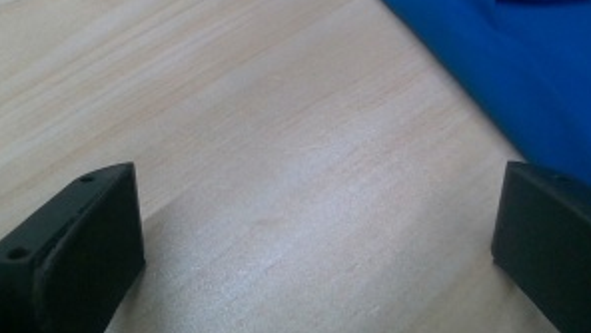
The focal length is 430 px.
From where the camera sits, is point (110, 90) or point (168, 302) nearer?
point (168, 302)

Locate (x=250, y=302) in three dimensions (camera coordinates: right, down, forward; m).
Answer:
(-0.010, 0.031, 0.099)

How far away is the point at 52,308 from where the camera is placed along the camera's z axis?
60 millimetres

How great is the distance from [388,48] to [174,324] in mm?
101

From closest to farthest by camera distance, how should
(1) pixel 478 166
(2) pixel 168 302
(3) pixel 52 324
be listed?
(3) pixel 52 324 < (2) pixel 168 302 < (1) pixel 478 166

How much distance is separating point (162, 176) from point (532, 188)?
84 mm

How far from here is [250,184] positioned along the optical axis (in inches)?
4.43

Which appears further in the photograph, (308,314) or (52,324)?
(308,314)

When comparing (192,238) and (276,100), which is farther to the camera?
(276,100)

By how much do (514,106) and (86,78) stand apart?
124mm

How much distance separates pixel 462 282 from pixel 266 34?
0.300ft

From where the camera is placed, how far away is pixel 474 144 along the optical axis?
12.2 centimetres

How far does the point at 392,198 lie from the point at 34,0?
0.134 meters

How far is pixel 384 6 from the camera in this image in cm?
14.7

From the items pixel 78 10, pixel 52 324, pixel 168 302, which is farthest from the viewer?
pixel 78 10

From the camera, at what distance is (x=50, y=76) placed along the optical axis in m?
0.126

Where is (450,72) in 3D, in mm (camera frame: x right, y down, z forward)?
(47, -29, 134)

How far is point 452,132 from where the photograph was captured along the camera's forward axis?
0.124 metres

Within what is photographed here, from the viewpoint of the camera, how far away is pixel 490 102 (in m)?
0.126

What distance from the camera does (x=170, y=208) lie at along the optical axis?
0.108 meters

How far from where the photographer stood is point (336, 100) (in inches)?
4.99

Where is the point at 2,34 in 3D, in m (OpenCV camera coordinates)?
(-0.094, -0.042, 0.133)

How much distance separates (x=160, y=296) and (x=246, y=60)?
0.239 feet
